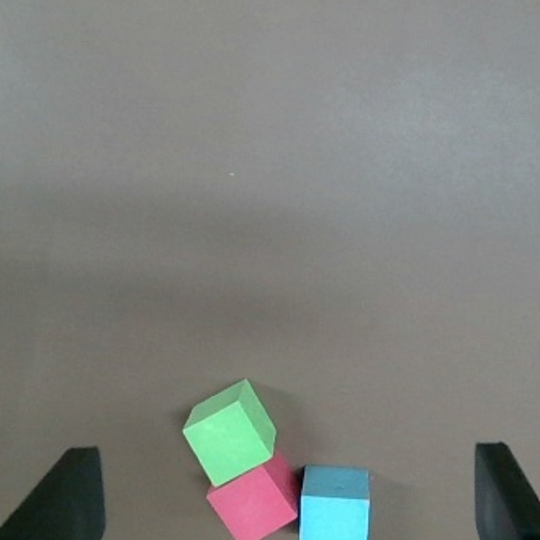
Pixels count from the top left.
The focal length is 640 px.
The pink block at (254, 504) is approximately 2.9 in in width.
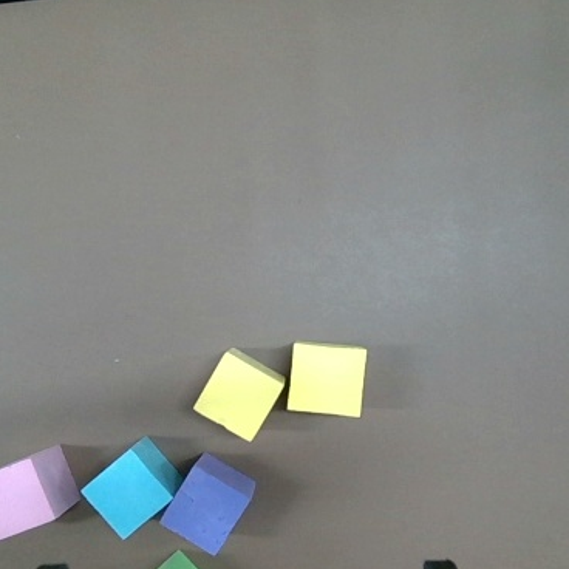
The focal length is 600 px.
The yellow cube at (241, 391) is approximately 2.3 in in width.
